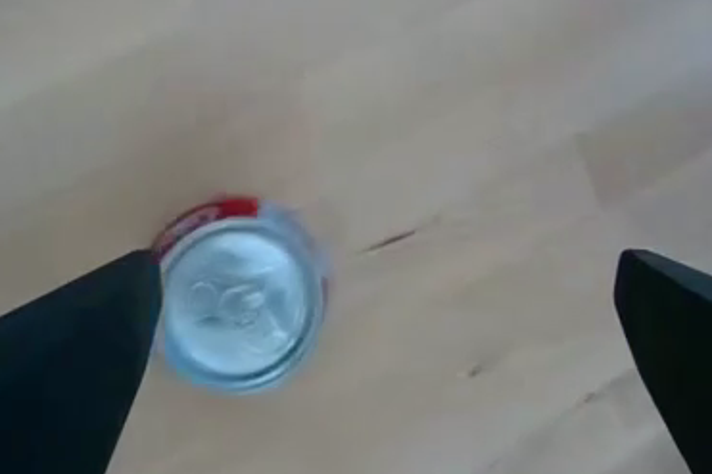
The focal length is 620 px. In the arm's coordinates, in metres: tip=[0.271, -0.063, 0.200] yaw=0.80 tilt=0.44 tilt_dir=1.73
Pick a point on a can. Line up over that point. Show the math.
Can: pixel (244, 265)
Going straight down, the gripper lands at: (282, 228)
Offset right in the picture ≈ -0.013 m
Offset up in the picture ≈ -0.011 m
Picture right, in the arm's axes = (cos(yaw), sin(yaw)) = (cos(0.80), sin(0.80)) = (0.697, 0.717)
Picture up, in the arm's axes = (-sin(yaw), cos(yaw)) = (-0.717, 0.697)
Move = offset right * picture right + offset up * picture up = -0.013 * (0.697, 0.717) + (-0.011) * (-0.717, 0.697) = (-0.001, -0.017) m
New position = tip + move = (0.271, -0.063) + (-0.001, -0.017) = (0.270, -0.080) m
Length of the move = sqrt((-0.001)^2 + (-0.017)^2) = 0.017 m
Lined up already (within 0.02 m)? 0.017 < 0.02, so yes
